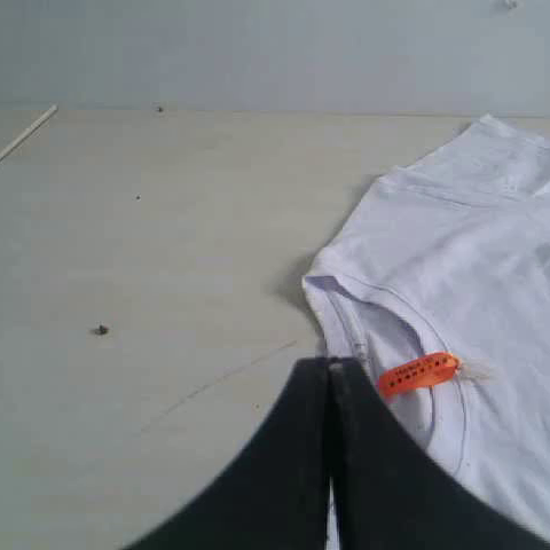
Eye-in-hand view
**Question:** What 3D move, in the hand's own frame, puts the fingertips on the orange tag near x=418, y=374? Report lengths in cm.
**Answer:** Move the gripper 5.3 cm right, 10.7 cm down and 17.5 cm forward.

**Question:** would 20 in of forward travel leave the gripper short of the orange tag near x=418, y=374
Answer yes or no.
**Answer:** no

